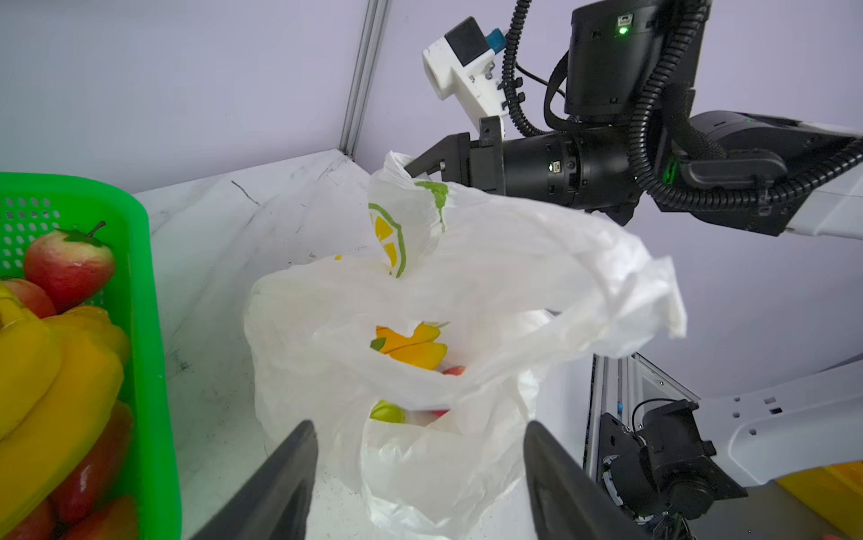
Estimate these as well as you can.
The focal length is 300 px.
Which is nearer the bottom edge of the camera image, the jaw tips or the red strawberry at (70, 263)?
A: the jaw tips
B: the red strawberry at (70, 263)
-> A
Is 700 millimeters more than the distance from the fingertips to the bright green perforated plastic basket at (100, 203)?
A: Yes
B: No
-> A
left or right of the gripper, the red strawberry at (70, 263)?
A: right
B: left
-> B
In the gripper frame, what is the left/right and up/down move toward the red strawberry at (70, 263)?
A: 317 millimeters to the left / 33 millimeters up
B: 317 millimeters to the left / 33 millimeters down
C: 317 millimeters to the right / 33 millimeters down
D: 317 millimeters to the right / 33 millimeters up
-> B
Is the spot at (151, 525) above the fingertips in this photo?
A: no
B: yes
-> A
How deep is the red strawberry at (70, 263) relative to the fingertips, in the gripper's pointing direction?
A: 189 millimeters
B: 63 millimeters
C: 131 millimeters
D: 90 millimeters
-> A
